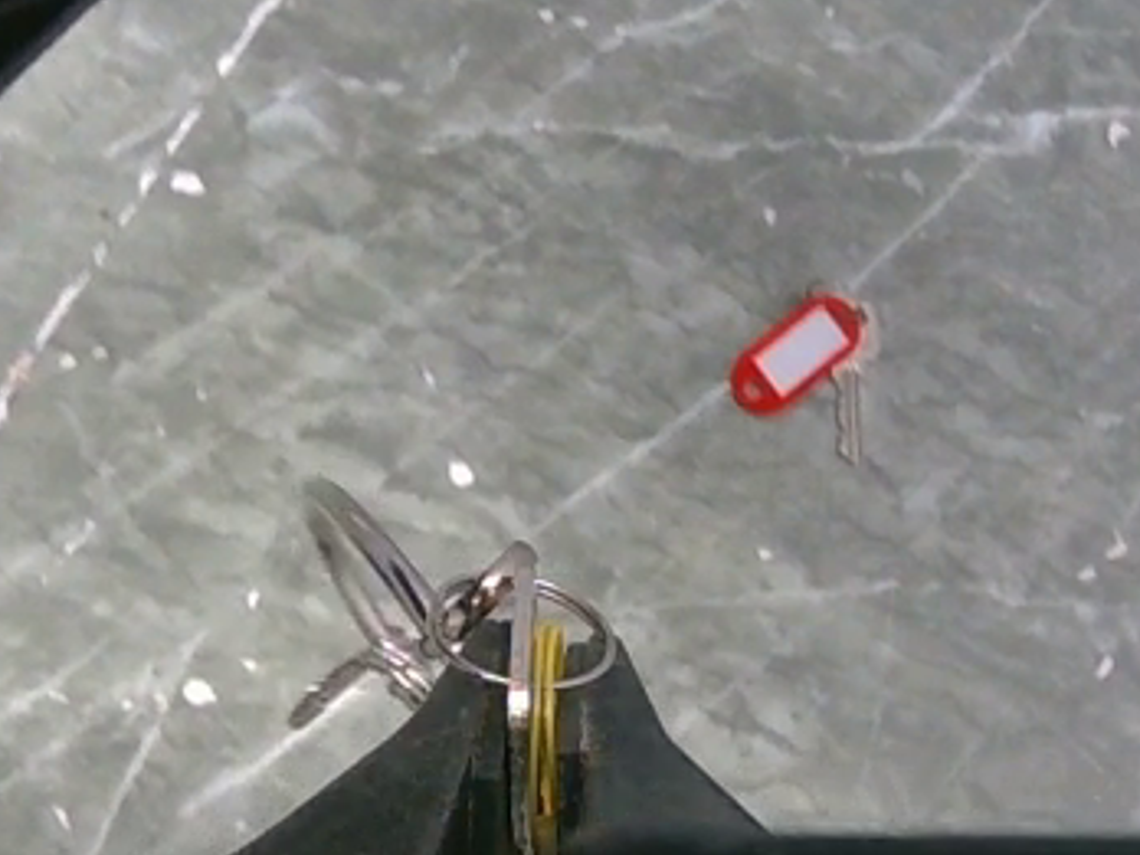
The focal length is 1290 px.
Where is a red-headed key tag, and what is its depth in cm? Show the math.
Location: (794, 358)
Opposite edges: (737, 403), (856, 306)
Size in pixels = sqrt((856 - 737)^2 + (403 - 306)^2) = 154 px
Real size ≈ 5.1 cm
Depth = focal length * real size / size in pixels = 1290 * 5.1 / 154 = 42.7 cm
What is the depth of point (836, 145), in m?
0.42
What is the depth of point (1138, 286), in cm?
45.2
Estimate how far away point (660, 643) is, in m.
0.39
